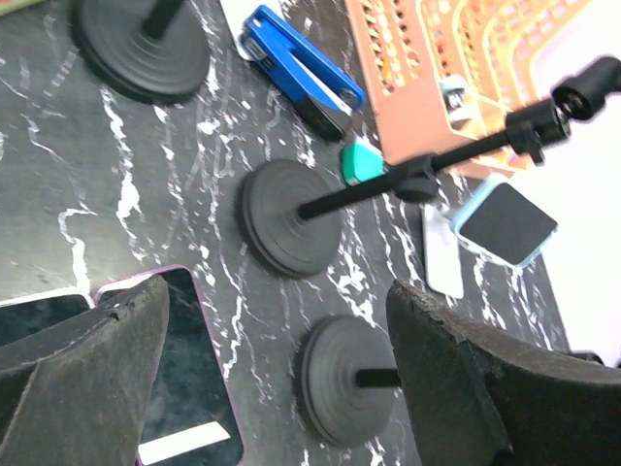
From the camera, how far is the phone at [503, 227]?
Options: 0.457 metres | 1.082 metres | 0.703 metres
0.457 metres
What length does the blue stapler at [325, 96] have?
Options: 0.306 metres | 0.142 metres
0.142 metres
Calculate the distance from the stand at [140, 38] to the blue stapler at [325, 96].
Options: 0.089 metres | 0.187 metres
0.187 metres
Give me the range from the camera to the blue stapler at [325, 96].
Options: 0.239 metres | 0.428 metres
0.428 metres
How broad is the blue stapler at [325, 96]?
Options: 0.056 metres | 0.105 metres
0.056 metres
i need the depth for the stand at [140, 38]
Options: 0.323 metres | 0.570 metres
0.323 metres
